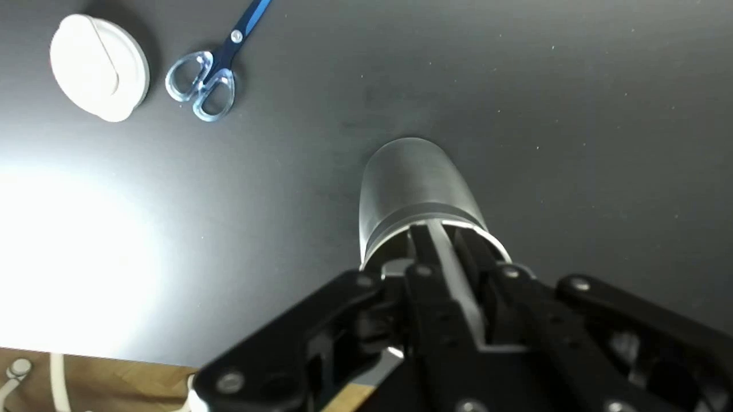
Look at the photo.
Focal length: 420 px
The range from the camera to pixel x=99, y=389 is 155.3 cm.
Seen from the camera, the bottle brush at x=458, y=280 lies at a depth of 13.9 cm.
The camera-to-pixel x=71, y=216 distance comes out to 46.7 cm.
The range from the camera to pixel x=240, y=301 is 50.6 cm.
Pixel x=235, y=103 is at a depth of 41.4 cm.
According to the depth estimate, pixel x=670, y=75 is 39.4 cm from the camera.
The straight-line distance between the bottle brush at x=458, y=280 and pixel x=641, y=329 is 5.2 cm.
